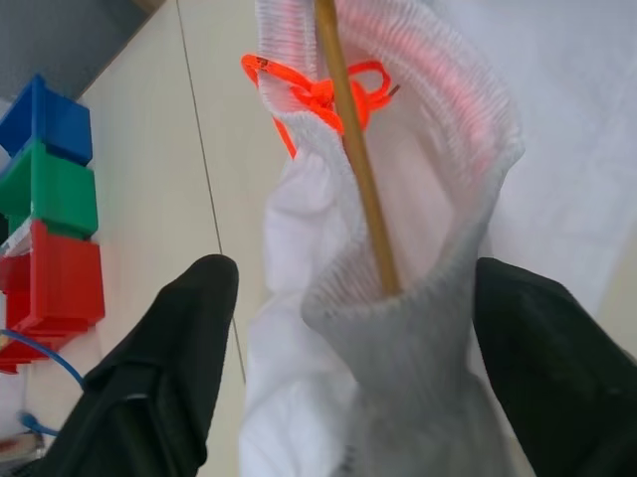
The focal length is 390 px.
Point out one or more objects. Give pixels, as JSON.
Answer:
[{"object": "wire hanger", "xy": [356, 149]}]

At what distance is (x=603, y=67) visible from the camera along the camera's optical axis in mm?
198

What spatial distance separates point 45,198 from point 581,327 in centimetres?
53.1

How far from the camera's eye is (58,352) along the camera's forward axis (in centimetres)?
47.7

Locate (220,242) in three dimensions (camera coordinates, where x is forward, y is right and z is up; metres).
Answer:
(0.350, -0.086, -0.002)

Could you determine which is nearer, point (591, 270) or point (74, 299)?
point (591, 270)

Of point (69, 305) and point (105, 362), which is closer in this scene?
point (105, 362)

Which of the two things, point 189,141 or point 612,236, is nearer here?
point 612,236

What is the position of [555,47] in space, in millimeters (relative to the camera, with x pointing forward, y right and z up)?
(214, 131, 107)

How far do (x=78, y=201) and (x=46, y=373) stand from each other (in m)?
0.218

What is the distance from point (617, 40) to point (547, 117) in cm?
4.8

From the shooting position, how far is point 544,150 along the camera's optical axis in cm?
20.4

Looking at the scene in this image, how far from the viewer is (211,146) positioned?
1.267 feet

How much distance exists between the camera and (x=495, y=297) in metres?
0.079

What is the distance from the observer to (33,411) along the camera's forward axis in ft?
1.583

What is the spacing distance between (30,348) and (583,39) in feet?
1.876

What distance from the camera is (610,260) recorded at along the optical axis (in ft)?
0.581

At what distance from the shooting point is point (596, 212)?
0.184 meters
